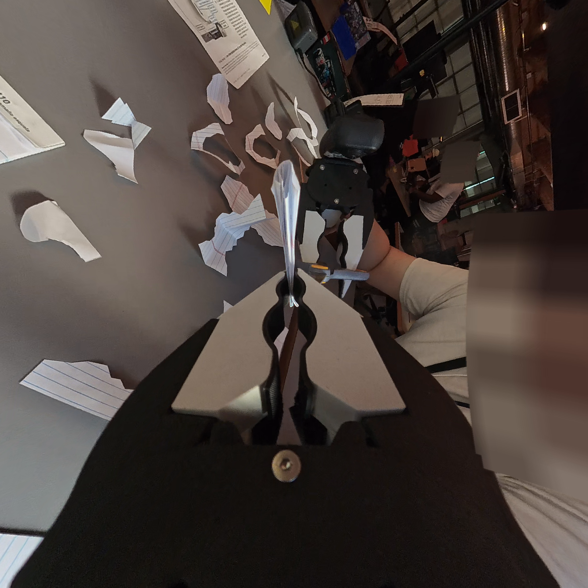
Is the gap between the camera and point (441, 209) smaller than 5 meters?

yep

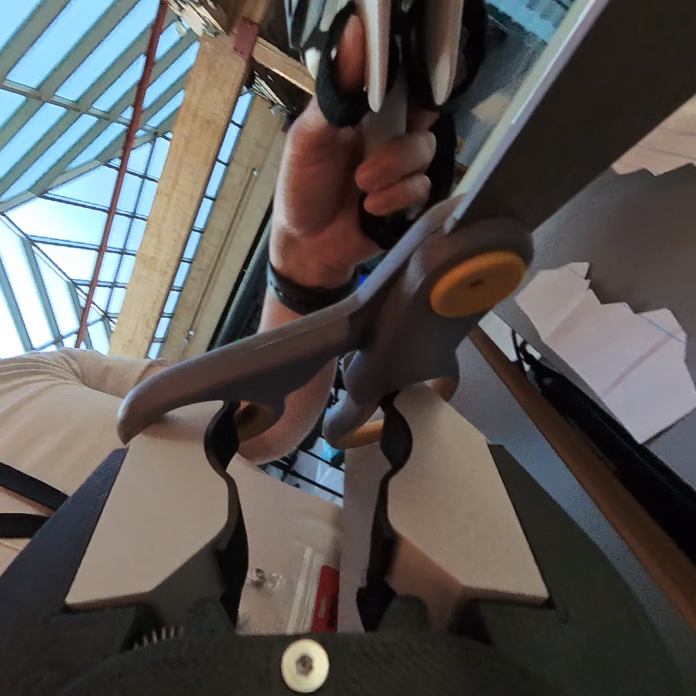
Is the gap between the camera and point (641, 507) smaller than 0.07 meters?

nope

